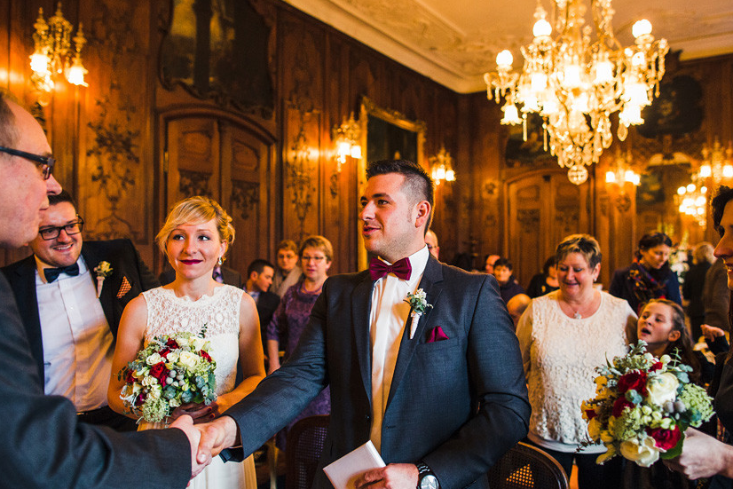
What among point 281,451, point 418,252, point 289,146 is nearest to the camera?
point 418,252

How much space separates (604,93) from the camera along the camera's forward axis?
5.96m

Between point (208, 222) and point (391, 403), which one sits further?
point (208, 222)

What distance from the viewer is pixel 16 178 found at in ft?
4.08

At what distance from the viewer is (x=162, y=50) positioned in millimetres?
6119

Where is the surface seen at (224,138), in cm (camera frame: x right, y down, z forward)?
(-179, -136, 687)

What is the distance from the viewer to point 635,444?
140cm

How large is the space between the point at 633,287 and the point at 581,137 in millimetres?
1931

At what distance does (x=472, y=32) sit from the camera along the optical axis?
375 inches

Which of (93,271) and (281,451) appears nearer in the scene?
(93,271)

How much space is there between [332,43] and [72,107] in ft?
14.6

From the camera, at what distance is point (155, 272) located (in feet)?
19.6

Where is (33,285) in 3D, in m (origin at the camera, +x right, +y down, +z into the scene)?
(-1.72, 0.21, 2.85)

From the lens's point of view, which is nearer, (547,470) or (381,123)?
(547,470)

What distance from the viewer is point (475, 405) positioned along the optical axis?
1872 millimetres

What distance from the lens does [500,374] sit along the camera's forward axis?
69.4 inches

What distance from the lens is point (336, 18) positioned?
8535 millimetres

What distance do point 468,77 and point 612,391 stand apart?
37.1 feet

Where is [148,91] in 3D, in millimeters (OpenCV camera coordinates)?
(-2390, -1682, 5997)

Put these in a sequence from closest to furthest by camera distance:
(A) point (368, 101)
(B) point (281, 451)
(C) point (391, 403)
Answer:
(C) point (391, 403) < (B) point (281, 451) < (A) point (368, 101)

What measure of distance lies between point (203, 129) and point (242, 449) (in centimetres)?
551

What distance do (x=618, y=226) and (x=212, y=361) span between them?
9815mm

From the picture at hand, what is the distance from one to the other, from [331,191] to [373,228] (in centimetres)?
651
